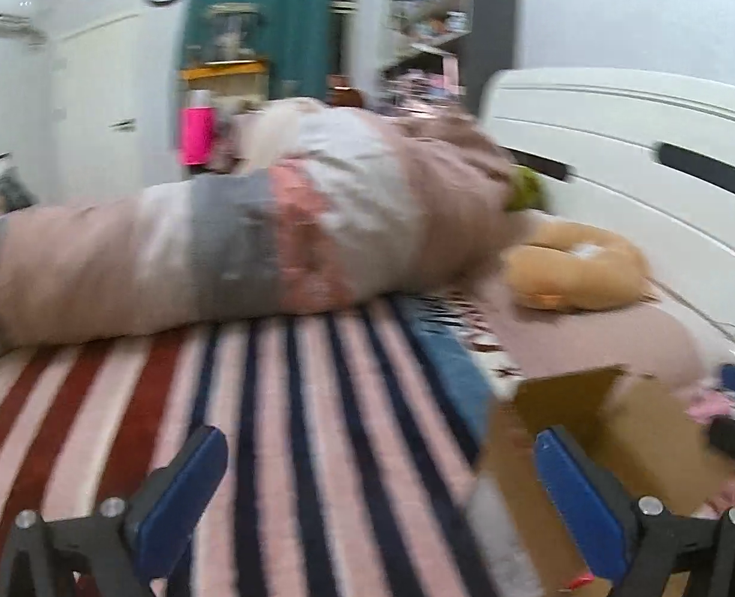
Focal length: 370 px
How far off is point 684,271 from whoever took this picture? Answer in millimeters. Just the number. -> 568
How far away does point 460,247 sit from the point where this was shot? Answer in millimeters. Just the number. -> 687
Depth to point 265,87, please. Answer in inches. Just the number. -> 93.1
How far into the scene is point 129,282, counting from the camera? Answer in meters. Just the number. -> 0.507
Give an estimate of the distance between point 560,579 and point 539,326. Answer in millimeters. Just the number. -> 444
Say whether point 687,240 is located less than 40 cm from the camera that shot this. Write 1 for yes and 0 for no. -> 0
